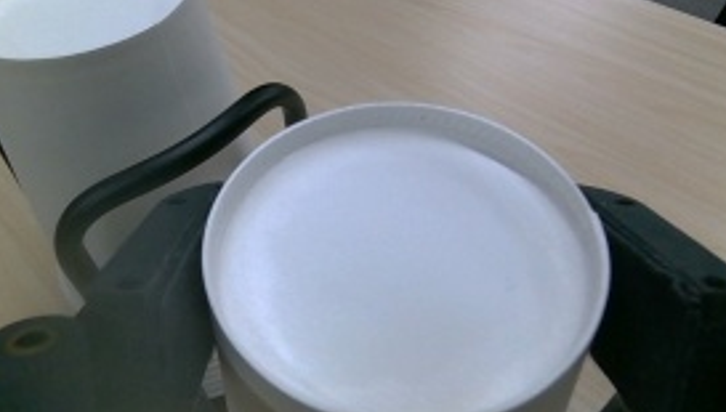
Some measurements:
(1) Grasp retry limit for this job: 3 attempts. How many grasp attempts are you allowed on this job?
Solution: I am allowed 3 attempts.
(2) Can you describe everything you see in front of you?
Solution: A white, round object with a raised rim is between my two dark gripper fingers. Another white, rounded object stands behind it at the upper left, and a black cable curves between them. The surface underneath is light wood.
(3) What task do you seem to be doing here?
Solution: Gripping a white cup-like object
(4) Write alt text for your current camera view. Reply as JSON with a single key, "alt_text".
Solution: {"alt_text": "A white round object held between two dark gripper fingers above a light wood surface, with another white object behind it at the left."}
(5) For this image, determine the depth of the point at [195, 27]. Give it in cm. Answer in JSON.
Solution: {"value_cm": 12.9}
